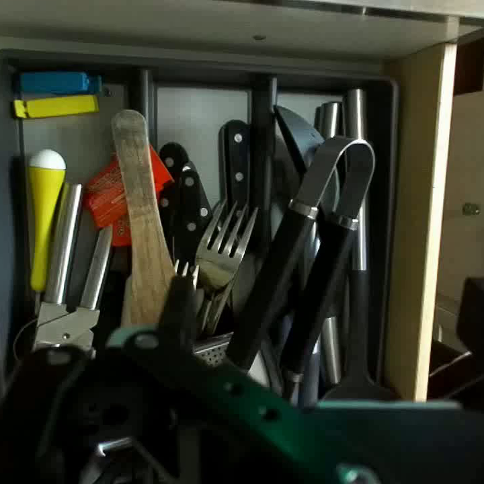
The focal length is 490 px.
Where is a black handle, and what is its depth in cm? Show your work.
Position in the image: (325, 279)
Edges: (296, 374), (339, 225)
Span in pixels = sqrt((339 - 296)^2 + (374 - 225)^2) = 155 px
Actual span ≈ 13.2 cm
Depth = focal length * actual span / span in pixels = 490 * 13.2 / 155 = 41.7 cm
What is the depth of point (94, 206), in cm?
40.9
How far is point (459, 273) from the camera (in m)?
1.311
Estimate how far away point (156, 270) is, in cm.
40.5
